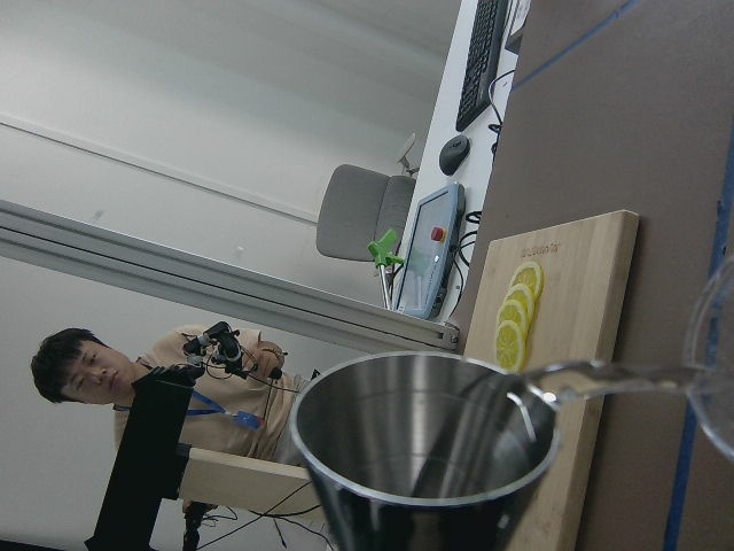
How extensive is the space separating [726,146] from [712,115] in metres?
0.037

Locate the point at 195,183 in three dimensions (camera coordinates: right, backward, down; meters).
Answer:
(-0.825, -2.558, -0.457)

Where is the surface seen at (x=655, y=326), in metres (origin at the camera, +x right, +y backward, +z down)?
(0.223, -0.412, 0.037)

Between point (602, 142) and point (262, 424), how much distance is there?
1416 mm

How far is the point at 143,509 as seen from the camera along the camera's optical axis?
3.882 feet

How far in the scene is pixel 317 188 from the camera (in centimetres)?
273.0

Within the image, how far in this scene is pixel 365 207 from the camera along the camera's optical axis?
231.7 centimetres

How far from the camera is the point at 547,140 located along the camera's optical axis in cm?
65.2

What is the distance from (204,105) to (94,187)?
0.651 meters

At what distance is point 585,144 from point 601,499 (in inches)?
14.07

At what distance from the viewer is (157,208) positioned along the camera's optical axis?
251.1 cm

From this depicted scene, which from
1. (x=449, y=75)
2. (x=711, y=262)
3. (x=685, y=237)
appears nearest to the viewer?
(x=711, y=262)

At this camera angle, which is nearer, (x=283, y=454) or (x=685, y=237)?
(x=685, y=237)

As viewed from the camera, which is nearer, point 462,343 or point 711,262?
point 711,262

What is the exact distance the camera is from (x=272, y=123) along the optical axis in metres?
2.699

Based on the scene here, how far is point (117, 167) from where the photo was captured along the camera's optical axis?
247.7 cm

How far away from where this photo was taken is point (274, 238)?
8.701ft

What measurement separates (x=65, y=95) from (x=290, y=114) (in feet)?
3.402

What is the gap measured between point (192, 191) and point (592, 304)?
2.377m

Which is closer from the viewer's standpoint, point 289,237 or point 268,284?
point 268,284

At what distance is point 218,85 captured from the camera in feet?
8.676

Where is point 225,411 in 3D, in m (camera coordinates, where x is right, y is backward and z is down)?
(-0.449, -1.682, 0.419)

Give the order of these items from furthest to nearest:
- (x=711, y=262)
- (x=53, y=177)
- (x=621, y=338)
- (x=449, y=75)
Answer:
(x=53, y=177) > (x=449, y=75) > (x=621, y=338) > (x=711, y=262)
